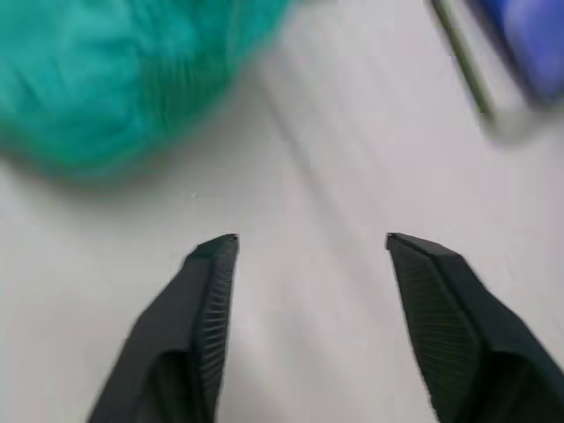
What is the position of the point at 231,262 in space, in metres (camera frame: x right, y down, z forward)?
(-0.013, 0.013, 0.092)

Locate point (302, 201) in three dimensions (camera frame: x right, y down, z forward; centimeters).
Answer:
(1.4, -0.6, 20.4)

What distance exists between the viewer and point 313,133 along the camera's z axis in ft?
0.752

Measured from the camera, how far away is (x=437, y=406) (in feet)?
0.235

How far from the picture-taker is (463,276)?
72 mm

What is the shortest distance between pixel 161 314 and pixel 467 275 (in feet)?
0.204

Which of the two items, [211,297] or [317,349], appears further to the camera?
[317,349]

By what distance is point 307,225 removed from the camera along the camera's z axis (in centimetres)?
19.8

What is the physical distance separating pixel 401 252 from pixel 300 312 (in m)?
0.080

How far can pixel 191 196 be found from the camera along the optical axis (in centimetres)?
16.7

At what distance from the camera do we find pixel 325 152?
22.8 centimetres

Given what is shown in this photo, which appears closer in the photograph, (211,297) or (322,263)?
(211,297)

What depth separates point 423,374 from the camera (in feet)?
0.257

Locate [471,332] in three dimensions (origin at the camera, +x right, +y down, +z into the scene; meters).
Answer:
(0.034, 0.021, 0.061)

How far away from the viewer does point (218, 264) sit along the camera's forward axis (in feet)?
0.253

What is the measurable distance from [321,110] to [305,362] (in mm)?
165

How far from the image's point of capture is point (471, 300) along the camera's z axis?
6.6 cm

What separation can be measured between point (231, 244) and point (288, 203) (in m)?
0.107
